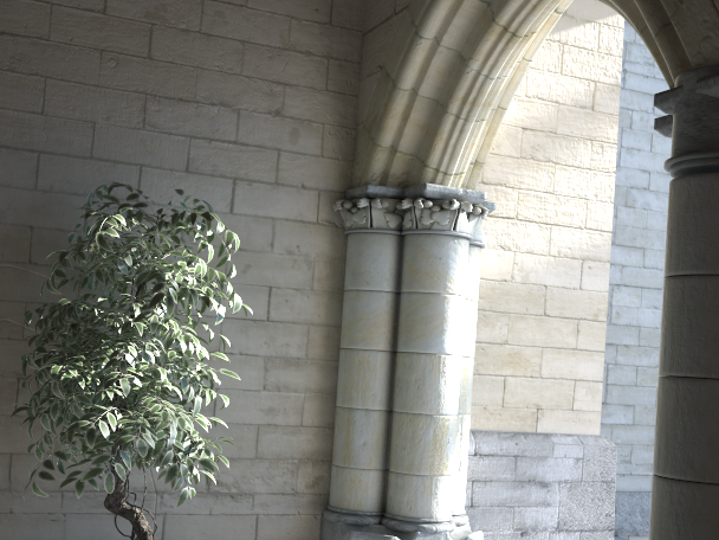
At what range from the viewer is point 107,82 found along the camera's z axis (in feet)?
12.8

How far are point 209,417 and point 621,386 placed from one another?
4.21 metres

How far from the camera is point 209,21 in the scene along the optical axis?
4078 millimetres

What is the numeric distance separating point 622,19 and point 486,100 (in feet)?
4.39

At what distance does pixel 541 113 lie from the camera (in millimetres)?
4691

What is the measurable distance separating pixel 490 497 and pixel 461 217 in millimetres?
1259

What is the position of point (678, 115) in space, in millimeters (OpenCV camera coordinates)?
(748, -361, 2490)

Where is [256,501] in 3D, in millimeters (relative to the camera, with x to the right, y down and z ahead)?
(-404, 903, 4045)

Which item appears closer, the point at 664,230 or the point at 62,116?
the point at 62,116

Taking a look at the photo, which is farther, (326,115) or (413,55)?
(326,115)

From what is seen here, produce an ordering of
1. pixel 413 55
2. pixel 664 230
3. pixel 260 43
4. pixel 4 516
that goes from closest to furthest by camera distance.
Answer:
1. pixel 4 516
2. pixel 413 55
3. pixel 260 43
4. pixel 664 230

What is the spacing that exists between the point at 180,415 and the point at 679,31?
6.34ft

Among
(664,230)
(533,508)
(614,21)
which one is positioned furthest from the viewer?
(664,230)

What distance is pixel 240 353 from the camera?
405cm

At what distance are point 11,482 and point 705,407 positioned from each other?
2457mm

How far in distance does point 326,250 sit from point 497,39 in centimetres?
107

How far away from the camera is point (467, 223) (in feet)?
13.3

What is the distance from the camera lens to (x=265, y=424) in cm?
408

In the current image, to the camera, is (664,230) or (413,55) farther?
(664,230)

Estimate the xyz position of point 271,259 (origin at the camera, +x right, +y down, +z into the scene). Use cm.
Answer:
(-35, -4, 413)

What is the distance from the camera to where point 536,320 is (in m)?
4.62

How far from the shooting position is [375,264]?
4081mm

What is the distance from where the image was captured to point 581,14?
4808mm
